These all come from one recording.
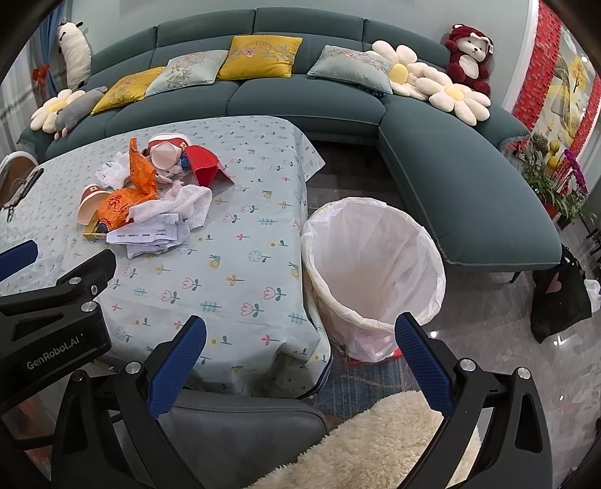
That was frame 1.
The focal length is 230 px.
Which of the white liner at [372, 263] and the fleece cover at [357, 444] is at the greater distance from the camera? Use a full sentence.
Comparing how far the white liner at [372, 263] and the fleece cover at [357, 444] are from the camera, the farther is the white liner.
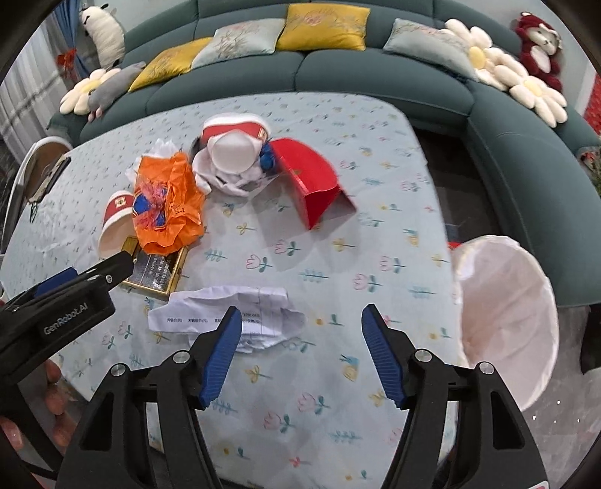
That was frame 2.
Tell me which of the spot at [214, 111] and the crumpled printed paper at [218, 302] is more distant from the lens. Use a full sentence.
Out of the spot at [214, 111] and the crumpled printed paper at [218, 302], the one further from the camera is the spot at [214, 111].
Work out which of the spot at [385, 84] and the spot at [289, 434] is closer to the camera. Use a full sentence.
From the camera's viewpoint, the closer of the spot at [385, 84] and the spot at [289, 434] is the spot at [289, 434].
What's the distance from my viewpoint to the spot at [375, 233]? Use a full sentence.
Along the camera's viewing axis, the spot at [375, 233] is 8.5 in out.
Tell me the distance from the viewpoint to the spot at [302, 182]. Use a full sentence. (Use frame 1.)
The camera is separated from the spot at [302, 182] by 16.7 in.
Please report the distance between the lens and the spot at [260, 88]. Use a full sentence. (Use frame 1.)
The spot at [260, 88] lies at roughly 33.8 in from the camera.
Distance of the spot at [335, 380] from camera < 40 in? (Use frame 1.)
yes
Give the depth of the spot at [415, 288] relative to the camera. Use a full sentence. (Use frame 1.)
The distance between the camera and the spot at [415, 288] comes out to 15.5 in.
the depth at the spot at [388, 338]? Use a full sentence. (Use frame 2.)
Along the camera's viewing axis, the spot at [388, 338] is 3.4 in out.
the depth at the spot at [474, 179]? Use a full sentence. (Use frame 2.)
The spot at [474, 179] has a depth from the camera of 33.5 in.
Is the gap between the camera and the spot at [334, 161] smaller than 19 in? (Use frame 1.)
no
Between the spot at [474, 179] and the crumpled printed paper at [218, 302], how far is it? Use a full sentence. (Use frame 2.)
The actual distance between the crumpled printed paper at [218, 302] and the spot at [474, 179] is close to 46.9 in.
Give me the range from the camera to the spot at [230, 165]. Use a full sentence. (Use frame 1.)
From where the picture was taken, the spot at [230, 165] is about 15.3 in away.
